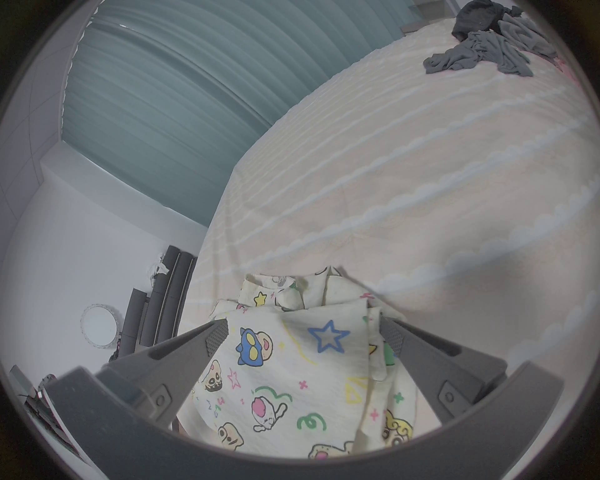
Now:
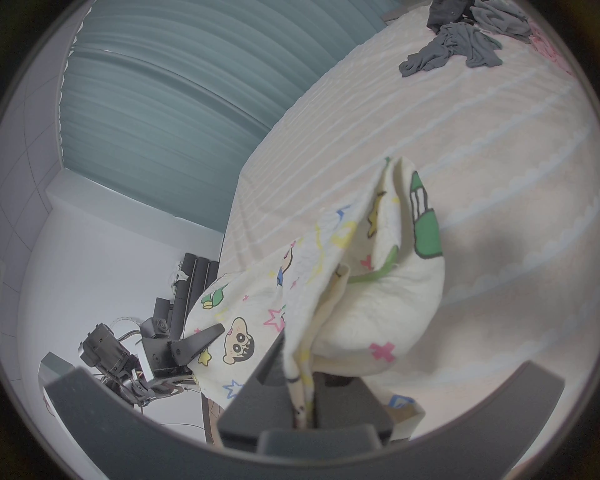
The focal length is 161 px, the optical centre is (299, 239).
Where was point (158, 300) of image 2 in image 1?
[135, 291]
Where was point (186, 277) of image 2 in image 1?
[166, 271]
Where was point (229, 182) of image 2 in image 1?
[223, 177]
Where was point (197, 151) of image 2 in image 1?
[194, 140]
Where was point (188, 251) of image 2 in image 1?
[173, 243]
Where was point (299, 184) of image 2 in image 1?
[293, 178]
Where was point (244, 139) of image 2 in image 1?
[244, 133]
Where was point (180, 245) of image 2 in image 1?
[164, 237]
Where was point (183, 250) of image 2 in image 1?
[167, 242]
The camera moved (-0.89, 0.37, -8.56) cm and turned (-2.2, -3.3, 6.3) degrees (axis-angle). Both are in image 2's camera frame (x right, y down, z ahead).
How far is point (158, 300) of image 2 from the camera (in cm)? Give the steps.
Same point in image 1: (135, 291)
Lens distortion: too large to triangulate
Depth by eye: about 136.6 cm
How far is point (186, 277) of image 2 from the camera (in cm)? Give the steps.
Same point in image 1: (166, 271)
Lens distortion: too large to triangulate
Depth by eye: about 168.8 cm
